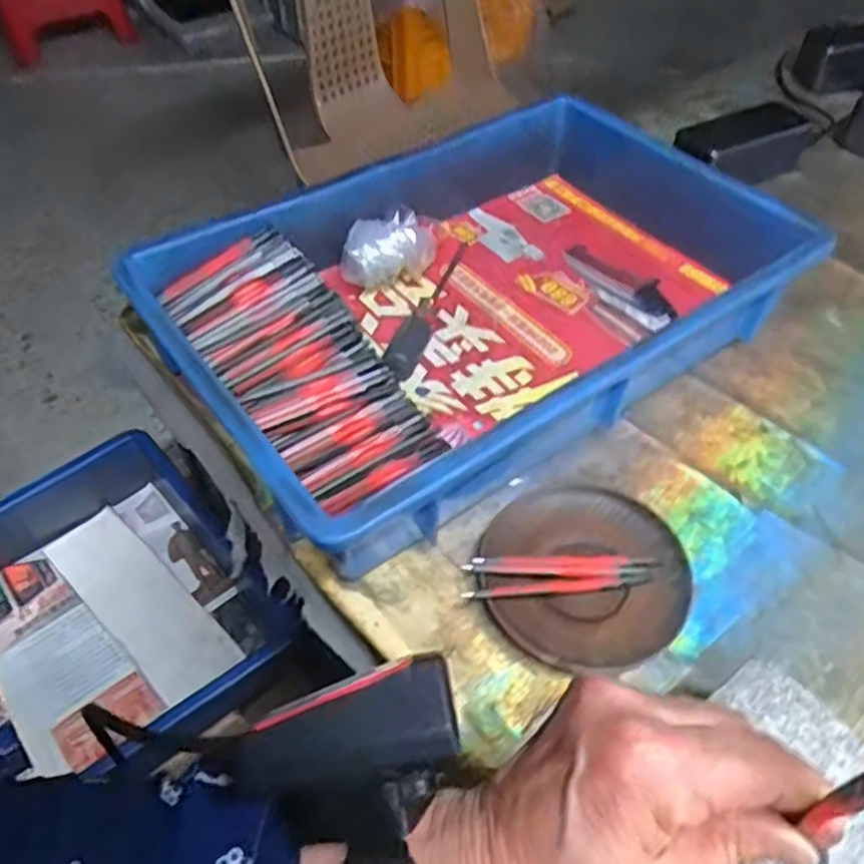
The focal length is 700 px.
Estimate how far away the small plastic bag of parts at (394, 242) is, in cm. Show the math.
Opposite edges: (342, 248), (436, 247)
Physical size parallel to the image plane: about 7.4 cm
Size in the image = sqrt((436 - 342)^2 + (248 - 247)^2) = 94 px
Distance = focal length * physical size / size in the image = 700 * 7.4 / 94 = 55.1 cm
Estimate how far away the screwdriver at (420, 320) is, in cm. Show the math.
Opposite edges: (466, 241), (394, 378)
Physical size parallel to the image plane: about 11.9 cm
Size in the image = sqrt((466 - 394)^2 + (378 - 241)^2) = 155 px
Distance = focal length * physical size / size in the image = 700 * 11.9 / 155 = 53.7 cm
